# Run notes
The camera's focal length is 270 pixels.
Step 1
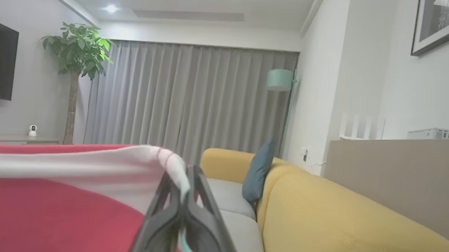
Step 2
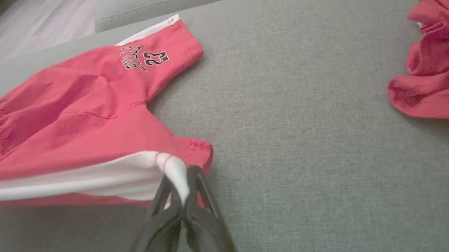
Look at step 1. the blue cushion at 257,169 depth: 191 centimetres
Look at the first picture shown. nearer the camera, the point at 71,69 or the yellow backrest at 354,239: The yellow backrest at 354,239
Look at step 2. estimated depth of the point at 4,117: 28 centimetres
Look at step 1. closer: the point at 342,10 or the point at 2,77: The point at 342,10
